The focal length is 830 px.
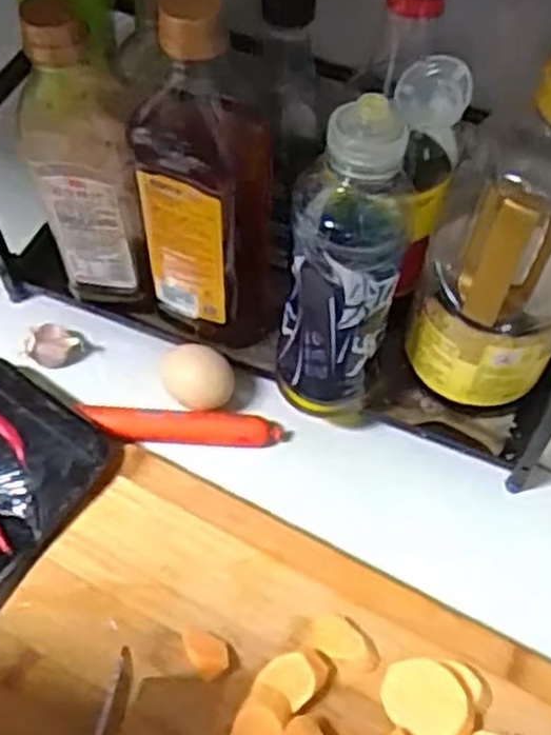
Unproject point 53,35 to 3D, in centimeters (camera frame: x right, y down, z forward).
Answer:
(-11.1, -16.8, 42.1)

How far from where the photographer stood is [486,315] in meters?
0.478

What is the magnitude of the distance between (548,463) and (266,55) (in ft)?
1.078

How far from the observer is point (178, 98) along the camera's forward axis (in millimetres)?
459

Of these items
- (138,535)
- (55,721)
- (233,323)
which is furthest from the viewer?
(233,323)

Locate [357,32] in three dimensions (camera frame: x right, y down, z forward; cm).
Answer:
(5.6, -22.7, 55.0)

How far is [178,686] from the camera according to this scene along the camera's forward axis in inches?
18.95

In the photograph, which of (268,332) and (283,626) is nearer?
(283,626)

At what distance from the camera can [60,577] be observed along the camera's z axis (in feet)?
1.689

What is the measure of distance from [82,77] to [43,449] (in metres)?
0.237

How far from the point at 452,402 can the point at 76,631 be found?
0.916ft

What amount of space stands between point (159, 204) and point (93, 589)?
0.231m

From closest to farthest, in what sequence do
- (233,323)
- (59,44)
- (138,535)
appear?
(59,44), (138,535), (233,323)

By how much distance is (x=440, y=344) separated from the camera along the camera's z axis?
0.523 meters

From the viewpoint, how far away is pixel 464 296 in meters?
0.486

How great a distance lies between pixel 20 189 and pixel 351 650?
474 mm

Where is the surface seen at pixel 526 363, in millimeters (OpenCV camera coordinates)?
(159, -3, 519)

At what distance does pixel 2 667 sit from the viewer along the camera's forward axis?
494mm

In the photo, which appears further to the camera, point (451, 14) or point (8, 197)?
point (8, 197)

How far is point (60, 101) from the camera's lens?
44.9 centimetres

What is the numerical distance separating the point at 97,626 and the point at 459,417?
267 mm

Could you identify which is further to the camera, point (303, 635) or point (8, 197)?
point (8, 197)

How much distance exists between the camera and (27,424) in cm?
57.0
